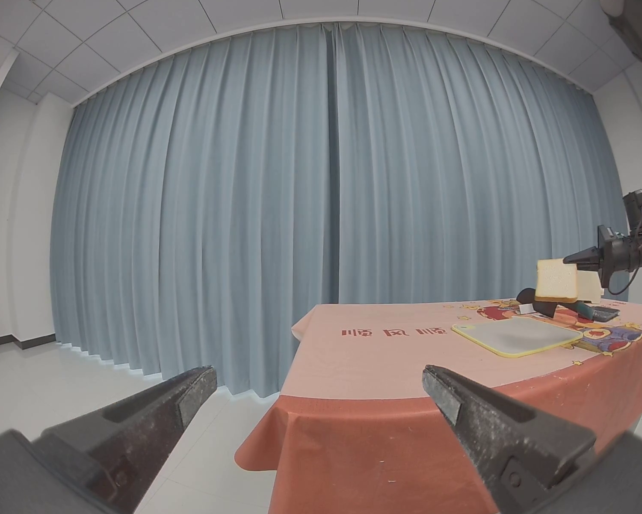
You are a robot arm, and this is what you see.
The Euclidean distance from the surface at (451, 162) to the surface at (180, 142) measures 1.87 metres.
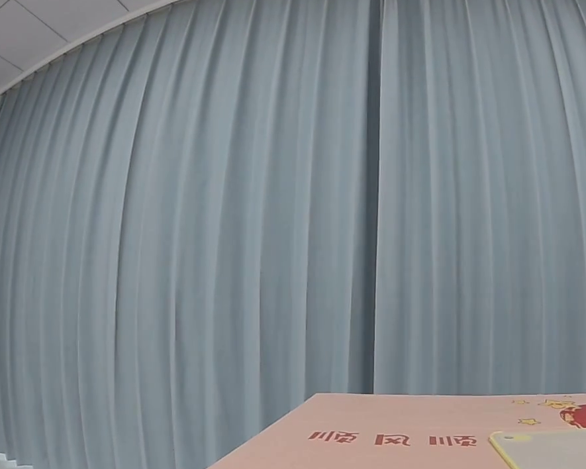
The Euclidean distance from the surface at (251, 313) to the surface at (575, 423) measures 1.17 metres.
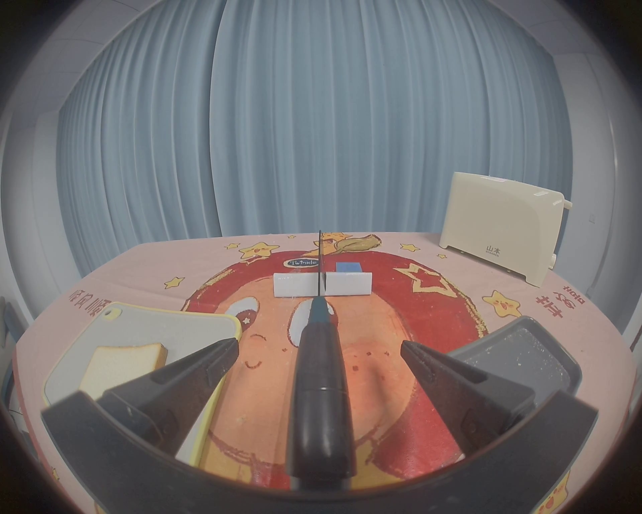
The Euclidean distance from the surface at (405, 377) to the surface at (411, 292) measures 0.11 metres.
